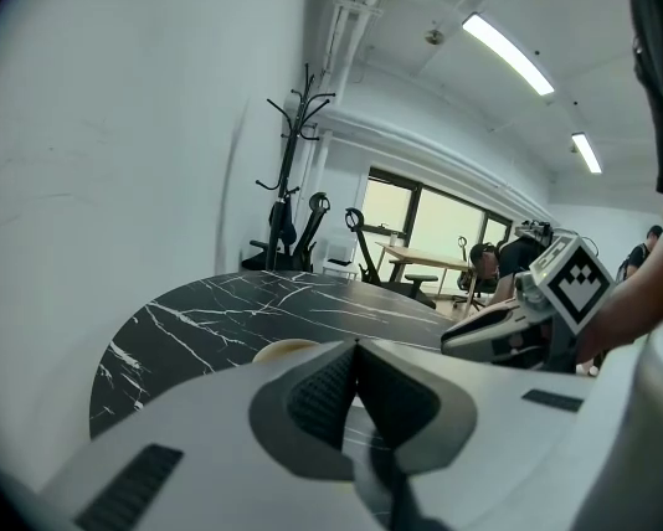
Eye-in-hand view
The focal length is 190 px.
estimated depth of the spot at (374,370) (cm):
8.9
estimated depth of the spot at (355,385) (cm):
10.2
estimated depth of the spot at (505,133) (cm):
200.5
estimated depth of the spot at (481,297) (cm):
245.0
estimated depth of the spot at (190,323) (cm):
30.4
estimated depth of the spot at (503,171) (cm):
215.3
